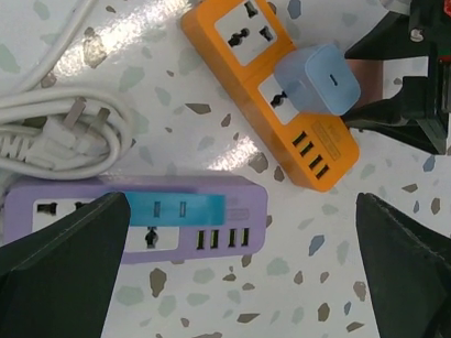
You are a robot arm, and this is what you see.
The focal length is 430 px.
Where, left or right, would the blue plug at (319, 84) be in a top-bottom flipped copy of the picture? right
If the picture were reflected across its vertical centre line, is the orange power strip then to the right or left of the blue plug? right
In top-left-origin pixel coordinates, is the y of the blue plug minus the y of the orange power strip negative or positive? positive
